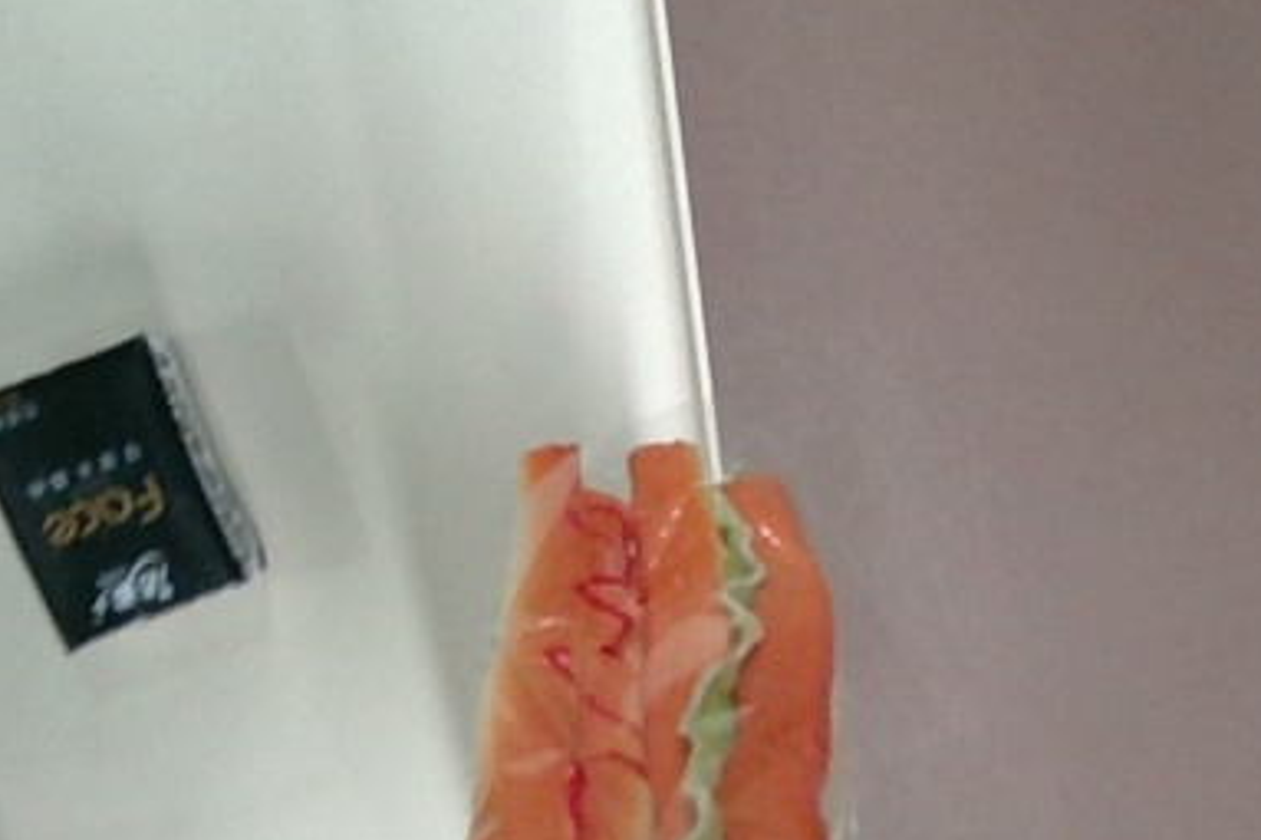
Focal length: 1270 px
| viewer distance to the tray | 14.1 inches |
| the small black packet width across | 2.1 inches |
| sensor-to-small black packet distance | 13.2 inches |
